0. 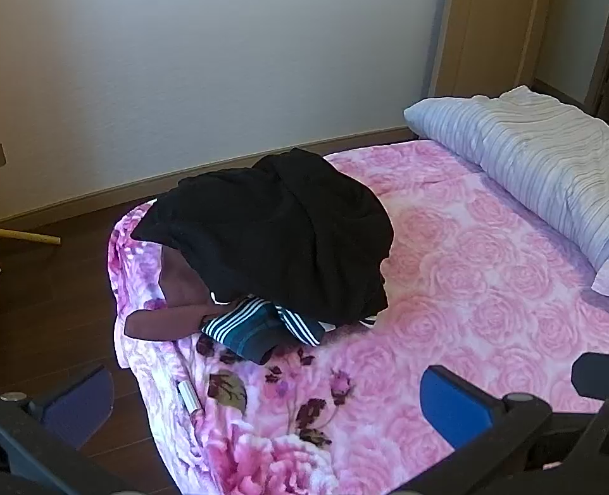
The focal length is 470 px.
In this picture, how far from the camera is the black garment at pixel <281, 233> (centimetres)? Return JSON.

{"estimate_cm": 63.6}

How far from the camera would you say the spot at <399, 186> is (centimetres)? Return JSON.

{"estimate_cm": 98.8}

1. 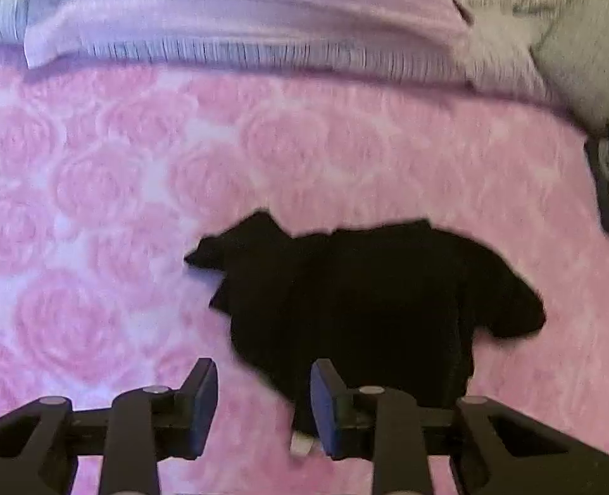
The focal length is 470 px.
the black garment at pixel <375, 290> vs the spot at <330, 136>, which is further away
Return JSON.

{"estimate": "spot at <330, 136>"}

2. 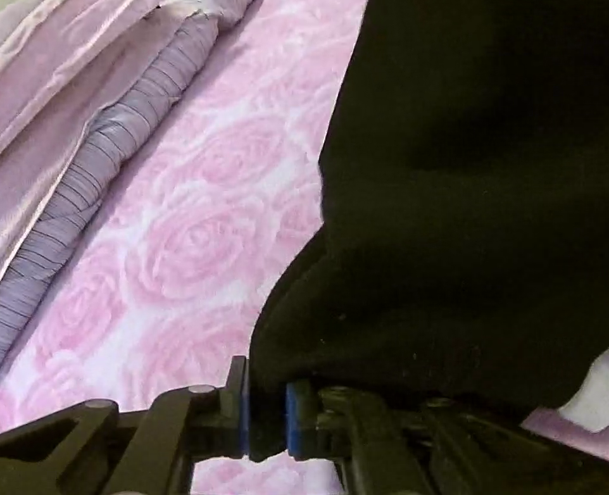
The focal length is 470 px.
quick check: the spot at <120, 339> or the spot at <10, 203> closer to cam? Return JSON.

{"estimate": "spot at <120, 339>"}

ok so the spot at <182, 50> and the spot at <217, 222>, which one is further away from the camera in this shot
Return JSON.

{"estimate": "spot at <182, 50>"}

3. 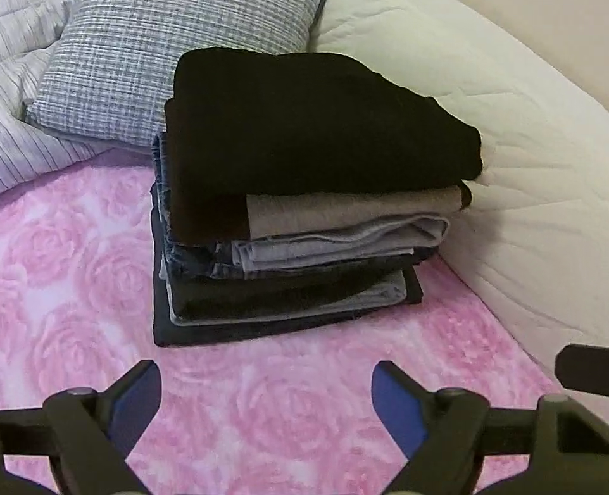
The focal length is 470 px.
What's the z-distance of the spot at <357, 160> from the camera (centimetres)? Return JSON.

{"estimate_cm": 40.4}

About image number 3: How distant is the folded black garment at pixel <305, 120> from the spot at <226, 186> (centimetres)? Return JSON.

{"estimate_cm": 9.3}

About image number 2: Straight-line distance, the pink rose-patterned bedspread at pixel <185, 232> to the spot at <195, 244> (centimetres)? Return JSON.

{"estimate_cm": 2.5}

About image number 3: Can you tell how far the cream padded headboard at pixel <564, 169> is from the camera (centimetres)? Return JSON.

{"estimate_cm": 50.3}

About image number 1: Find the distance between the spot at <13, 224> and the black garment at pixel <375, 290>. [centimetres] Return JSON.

{"estimate_cm": 43.9}

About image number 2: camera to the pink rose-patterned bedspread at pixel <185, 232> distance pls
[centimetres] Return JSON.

{"estimate_cm": 40.3}

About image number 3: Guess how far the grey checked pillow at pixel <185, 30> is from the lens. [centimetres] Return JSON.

{"estimate_cm": 62.1}

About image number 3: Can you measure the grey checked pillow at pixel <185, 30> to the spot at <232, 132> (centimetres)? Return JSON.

{"estimate_cm": 33.9}

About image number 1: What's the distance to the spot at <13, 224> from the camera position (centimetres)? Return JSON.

{"estimate_cm": 50.0}

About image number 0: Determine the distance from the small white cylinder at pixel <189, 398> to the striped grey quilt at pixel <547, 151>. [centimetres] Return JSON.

{"estimate_cm": 87.9}

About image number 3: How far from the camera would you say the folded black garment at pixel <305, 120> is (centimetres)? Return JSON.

{"estimate_cm": 40.7}

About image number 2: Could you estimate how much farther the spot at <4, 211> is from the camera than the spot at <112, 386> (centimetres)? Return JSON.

{"estimate_cm": 10.7}

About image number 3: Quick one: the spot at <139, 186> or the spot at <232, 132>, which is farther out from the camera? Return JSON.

{"estimate": "spot at <139, 186>"}

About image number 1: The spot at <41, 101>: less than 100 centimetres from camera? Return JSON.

{"estimate": true}

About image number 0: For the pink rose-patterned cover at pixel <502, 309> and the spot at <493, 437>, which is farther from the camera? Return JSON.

{"estimate": "pink rose-patterned cover at pixel <502, 309>"}

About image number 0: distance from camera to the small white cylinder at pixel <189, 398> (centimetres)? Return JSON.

{"estimate_cm": 58.2}

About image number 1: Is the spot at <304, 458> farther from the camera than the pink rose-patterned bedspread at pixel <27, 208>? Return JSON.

{"estimate": false}

